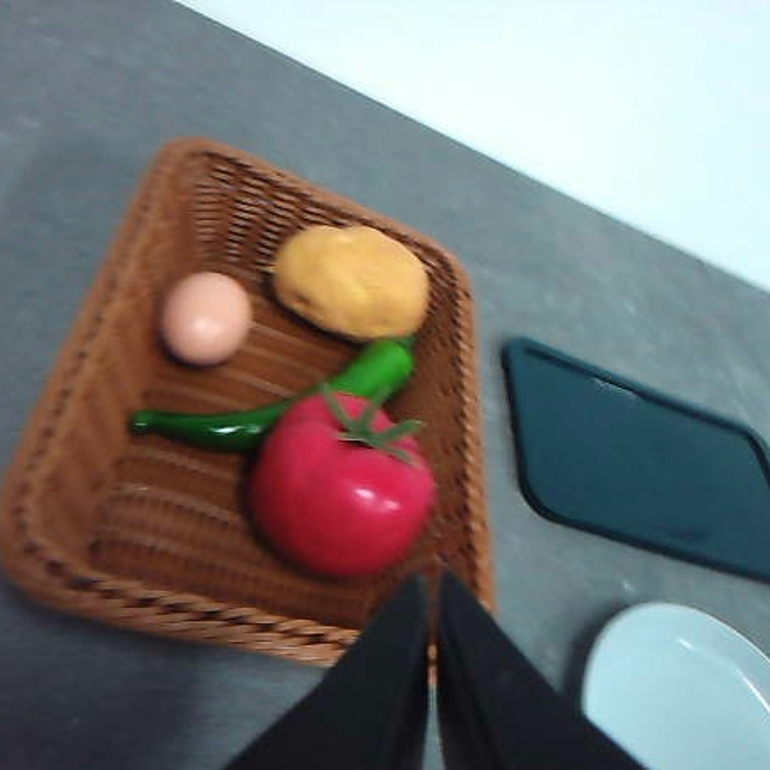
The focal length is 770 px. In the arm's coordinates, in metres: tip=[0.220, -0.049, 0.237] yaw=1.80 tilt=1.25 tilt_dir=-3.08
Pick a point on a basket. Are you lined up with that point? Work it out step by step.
Basket: at (81, 514)
Spot straight below the gripper: below the image
Error right in the image ~ -0.066 m
Error up in the image ~ 0.131 m
Image right, in the arm's axes = (cos(yaw), sin(yaw)) = (cos(1.80), sin(1.80)) = (-0.227, 0.974)
Image up, in the arm's axes = (-sin(yaw), cos(yaw)) = (-0.974, -0.227)
Move = error right * image right + error up * image up = -0.066 * (-0.227, 0.974) + 0.131 * (-0.974, -0.227) = (-0.113, -0.094) m
Goal = tip + move = (0.220, -0.049) + (-0.113, -0.094) = (0.107, -0.143) m
Length of the move = sqrt((-0.113)**2 + (-0.094)**2) = 0.147 m
Lined up (within 0.02 m)? 0.147 >= 0.02, so no
